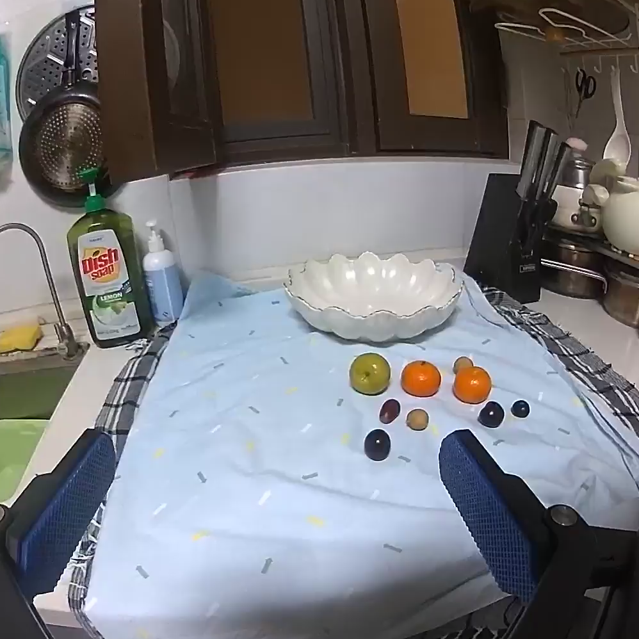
**Question:** What's the distance between the black knife block near 504,258 and the pale blue cloth near 255,545 in cm? Return JSON.
**Answer:** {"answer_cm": 61.3}

**Question:** Planning a pinch grasp: is the green apple narrower than the 10 cm finger gap? Return JSON.
**Answer:** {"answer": true}

**Question:** What's the range from the camera to the green apple in cm? Return JSON.
**Answer:** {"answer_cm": 42.6}

**Question:** what depth is the black knife block at
(Unit: cm) Return JSON.
**Answer:** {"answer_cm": 61.2}

**Question:** Which one is more in the foreground, the white scalloped bowl or the pale blue cloth? Return JSON.
**Answer:** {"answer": "pale blue cloth"}

